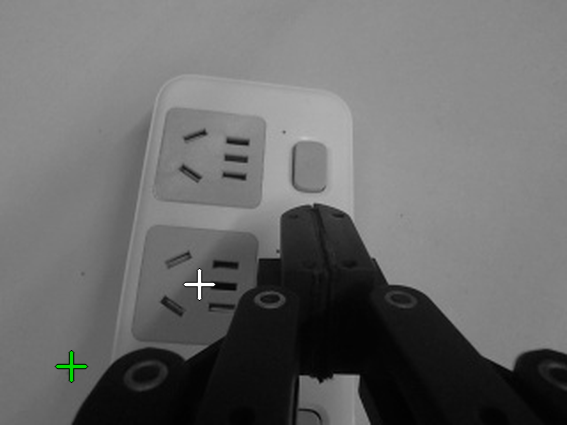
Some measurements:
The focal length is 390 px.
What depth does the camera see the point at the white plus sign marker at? 11.5 cm
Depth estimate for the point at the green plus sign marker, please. 13.0 cm
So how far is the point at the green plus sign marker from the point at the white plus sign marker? 5.9 cm
